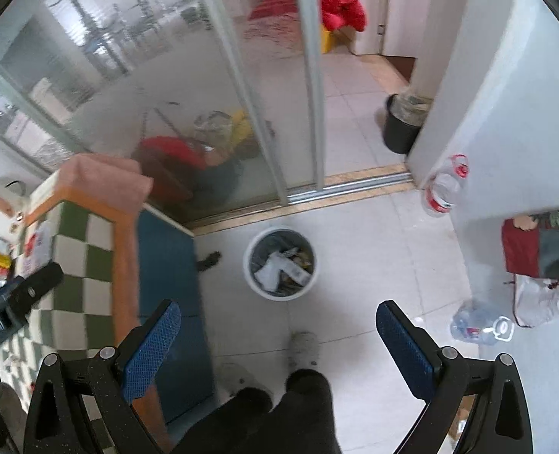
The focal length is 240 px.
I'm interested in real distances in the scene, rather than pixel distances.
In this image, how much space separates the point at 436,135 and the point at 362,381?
1062 millimetres

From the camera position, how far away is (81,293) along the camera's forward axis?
338mm

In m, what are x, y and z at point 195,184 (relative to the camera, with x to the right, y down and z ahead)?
(-0.320, -0.162, 0.853)

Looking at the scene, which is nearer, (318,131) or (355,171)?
(318,131)

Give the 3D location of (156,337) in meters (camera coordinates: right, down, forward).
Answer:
(-0.051, 0.045, 0.080)

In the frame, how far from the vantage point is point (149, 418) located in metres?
0.360

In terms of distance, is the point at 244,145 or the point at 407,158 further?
the point at 407,158

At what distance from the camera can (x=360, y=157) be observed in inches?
45.07

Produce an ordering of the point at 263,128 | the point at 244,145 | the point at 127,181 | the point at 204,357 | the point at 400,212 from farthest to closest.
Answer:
1. the point at 400,212
2. the point at 204,357
3. the point at 244,145
4. the point at 263,128
5. the point at 127,181

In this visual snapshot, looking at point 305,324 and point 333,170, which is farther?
point 333,170

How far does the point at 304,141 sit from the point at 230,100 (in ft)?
1.073

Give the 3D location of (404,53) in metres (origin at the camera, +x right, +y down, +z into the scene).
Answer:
(1.079, -1.522, 1.416)

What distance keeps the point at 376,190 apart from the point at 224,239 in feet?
2.527

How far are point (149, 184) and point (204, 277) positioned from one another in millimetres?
591

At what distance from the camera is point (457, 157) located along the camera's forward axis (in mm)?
716

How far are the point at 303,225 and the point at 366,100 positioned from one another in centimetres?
94.6

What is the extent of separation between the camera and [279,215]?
1102 mm

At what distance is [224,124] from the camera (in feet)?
1.954

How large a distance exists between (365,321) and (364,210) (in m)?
0.501

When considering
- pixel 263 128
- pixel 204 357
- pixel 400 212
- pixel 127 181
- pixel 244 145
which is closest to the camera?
pixel 127 181

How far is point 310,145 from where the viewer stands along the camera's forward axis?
2.638 feet

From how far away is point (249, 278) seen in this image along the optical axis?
0.767 metres

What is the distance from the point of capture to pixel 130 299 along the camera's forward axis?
0.465 m
